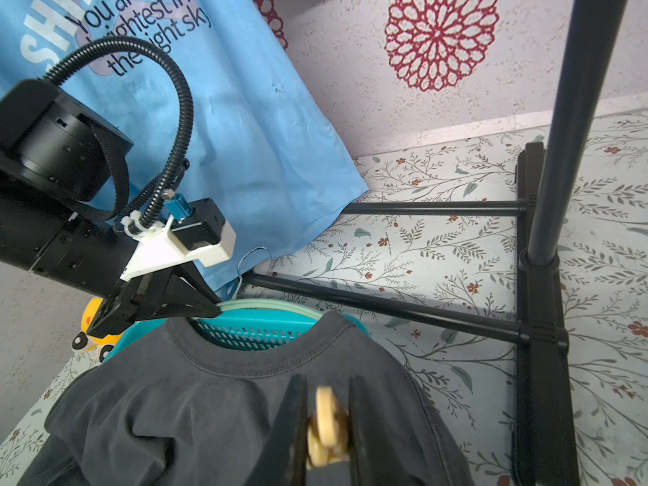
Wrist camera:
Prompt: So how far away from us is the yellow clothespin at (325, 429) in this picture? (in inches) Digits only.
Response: 2.8

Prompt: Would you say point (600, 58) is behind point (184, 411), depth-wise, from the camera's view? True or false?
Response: False.

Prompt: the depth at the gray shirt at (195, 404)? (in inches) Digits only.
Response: 9.8

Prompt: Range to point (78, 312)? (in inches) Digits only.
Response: 25.4

